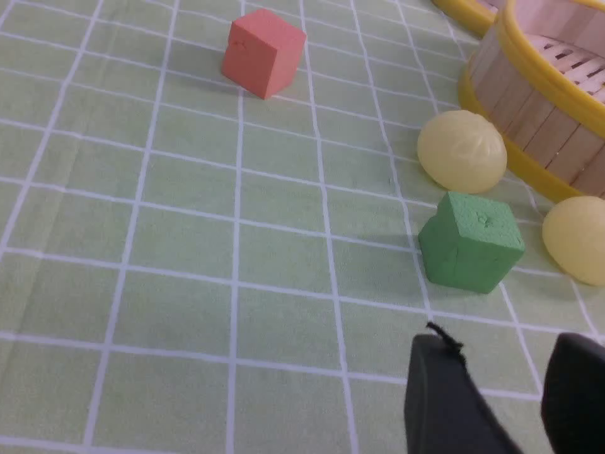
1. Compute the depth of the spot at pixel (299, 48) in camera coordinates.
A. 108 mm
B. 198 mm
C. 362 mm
C.
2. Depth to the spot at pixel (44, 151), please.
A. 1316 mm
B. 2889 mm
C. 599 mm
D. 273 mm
D.
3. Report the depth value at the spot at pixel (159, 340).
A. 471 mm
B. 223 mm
B.
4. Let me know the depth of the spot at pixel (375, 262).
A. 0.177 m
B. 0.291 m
B.
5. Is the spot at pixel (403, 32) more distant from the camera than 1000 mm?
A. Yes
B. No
B.
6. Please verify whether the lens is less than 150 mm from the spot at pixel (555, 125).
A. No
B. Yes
A.
